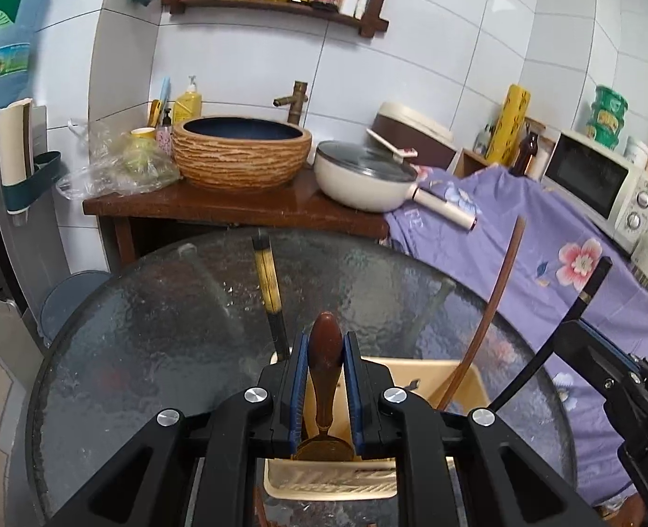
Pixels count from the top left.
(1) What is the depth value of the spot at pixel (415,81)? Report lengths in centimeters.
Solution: 91.7 cm
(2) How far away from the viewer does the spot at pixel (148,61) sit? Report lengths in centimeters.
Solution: 66.9 cm
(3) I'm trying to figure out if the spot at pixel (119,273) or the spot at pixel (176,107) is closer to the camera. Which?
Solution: The spot at pixel (119,273)
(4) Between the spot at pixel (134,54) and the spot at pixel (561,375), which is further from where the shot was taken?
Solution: The spot at pixel (134,54)
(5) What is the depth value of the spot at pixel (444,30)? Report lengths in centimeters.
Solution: 78.3 cm
